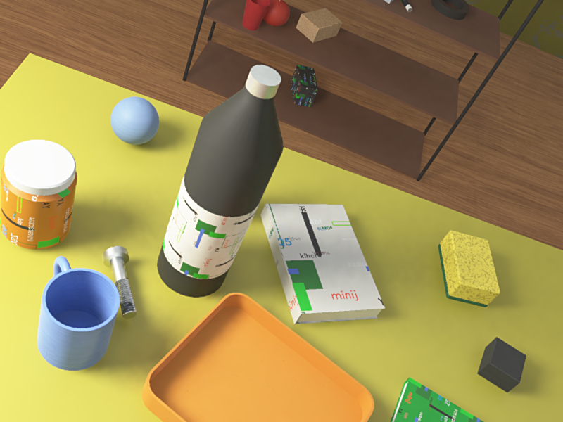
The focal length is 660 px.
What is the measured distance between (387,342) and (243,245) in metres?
0.228

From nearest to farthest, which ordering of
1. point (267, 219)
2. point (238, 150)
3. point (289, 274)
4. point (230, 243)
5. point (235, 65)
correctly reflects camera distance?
point (238, 150)
point (230, 243)
point (289, 274)
point (267, 219)
point (235, 65)

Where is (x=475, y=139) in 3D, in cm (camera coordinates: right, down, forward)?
(71.2, -26.2, 243.0)

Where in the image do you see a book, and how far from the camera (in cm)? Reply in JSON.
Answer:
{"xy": [320, 263], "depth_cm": 87.9}

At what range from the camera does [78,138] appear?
91.9 cm

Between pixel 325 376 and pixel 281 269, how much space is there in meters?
0.152

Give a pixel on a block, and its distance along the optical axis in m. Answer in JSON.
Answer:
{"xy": [502, 364], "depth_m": 0.858}

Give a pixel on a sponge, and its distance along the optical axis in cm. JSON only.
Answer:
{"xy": [468, 269], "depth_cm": 94.2}

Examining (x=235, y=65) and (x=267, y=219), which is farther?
(x=235, y=65)

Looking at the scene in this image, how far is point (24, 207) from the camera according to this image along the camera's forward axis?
28.33 inches

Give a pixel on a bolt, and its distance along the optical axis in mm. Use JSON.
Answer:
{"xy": [117, 266], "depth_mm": 775}

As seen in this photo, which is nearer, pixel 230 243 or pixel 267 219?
pixel 230 243

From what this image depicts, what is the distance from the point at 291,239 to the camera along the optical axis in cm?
89.1

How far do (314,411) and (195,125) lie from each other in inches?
18.70

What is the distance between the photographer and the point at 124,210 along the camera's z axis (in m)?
0.862

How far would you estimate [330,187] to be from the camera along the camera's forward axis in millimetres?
1022

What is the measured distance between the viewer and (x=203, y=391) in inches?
28.70

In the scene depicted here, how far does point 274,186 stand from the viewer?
98.3 cm

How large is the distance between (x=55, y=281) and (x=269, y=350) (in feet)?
0.862

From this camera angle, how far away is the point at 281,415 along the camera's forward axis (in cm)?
74.1

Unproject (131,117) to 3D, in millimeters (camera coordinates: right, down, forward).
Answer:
(-203, -126, 896)
